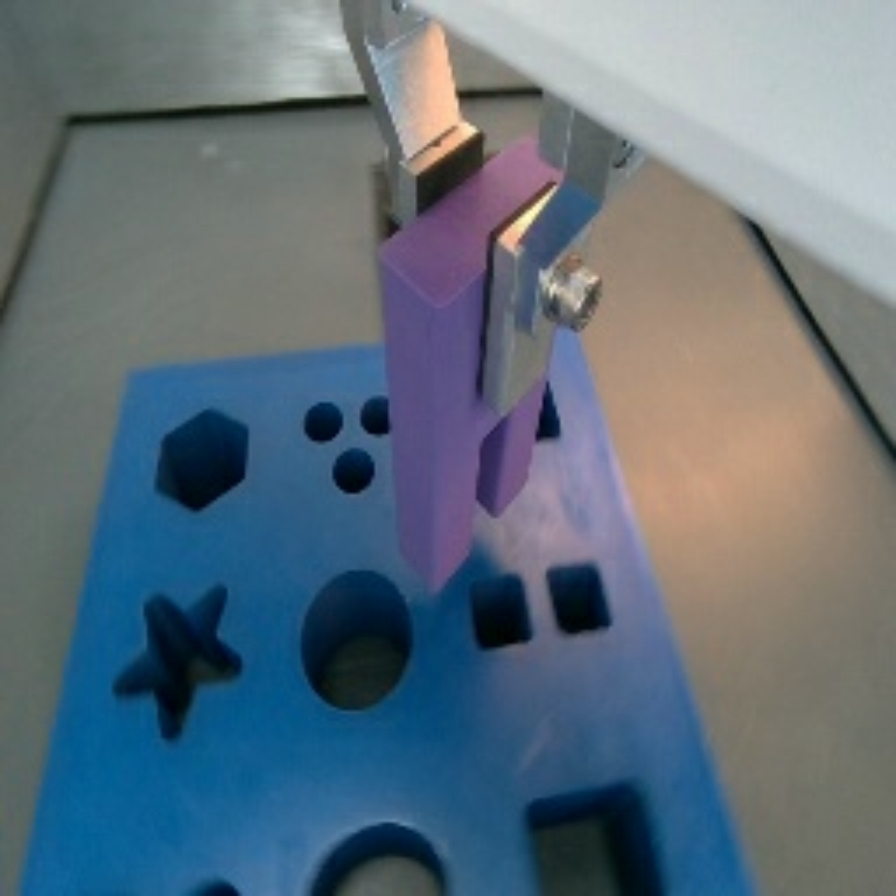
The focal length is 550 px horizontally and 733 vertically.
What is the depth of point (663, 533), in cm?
29.3
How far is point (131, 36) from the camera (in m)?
0.447
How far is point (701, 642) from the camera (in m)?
0.265
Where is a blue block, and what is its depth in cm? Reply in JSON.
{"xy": [246, 523], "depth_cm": 22.9}
